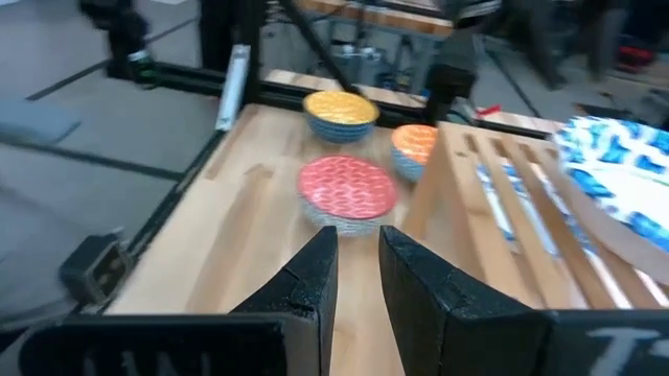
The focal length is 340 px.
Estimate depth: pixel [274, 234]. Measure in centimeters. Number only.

40.7

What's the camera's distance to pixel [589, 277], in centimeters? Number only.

19.4

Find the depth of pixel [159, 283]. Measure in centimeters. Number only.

33.4

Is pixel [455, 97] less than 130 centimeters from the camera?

Yes

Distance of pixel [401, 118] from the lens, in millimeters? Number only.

661

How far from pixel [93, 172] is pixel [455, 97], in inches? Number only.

68.7

